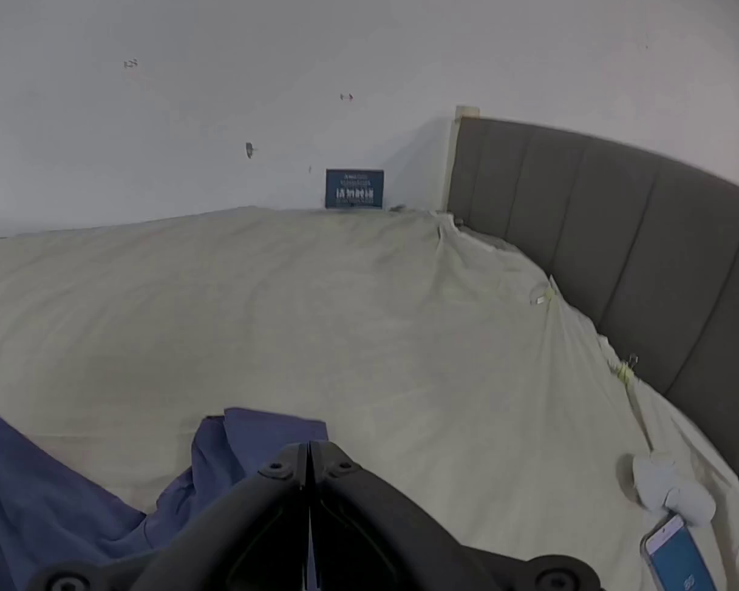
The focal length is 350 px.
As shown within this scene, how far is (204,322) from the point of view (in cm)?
43.5

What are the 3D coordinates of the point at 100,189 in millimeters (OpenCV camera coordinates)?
(-787, -325, 779)

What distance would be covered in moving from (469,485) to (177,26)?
1.13 metres

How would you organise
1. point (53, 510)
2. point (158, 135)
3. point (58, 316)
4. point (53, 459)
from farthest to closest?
point (158, 135) > point (58, 316) > point (53, 459) > point (53, 510)

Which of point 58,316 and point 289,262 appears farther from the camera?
point 289,262

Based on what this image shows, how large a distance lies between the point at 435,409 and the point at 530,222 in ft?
1.55

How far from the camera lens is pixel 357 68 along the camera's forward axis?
84.5 cm

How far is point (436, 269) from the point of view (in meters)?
0.62

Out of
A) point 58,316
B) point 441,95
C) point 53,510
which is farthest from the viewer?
point 441,95

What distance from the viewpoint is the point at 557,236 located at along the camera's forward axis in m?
0.57

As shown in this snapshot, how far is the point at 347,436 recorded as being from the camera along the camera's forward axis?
1.016ft

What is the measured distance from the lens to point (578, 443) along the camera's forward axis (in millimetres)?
310

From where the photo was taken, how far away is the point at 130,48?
0.62m

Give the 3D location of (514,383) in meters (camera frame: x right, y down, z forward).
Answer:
(0.174, 0.102, 0.381)

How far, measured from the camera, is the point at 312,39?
2.531ft

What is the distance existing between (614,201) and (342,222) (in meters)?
0.60

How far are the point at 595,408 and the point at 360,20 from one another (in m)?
1.03

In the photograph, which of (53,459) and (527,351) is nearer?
(53,459)

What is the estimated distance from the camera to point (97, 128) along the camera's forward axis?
69.5 cm

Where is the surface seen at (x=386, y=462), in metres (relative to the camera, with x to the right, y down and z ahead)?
(0.019, 0.150, 0.289)

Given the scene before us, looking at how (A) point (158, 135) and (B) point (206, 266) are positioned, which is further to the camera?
(A) point (158, 135)

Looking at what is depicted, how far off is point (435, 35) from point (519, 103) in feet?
1.23

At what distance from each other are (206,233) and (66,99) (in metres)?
0.65
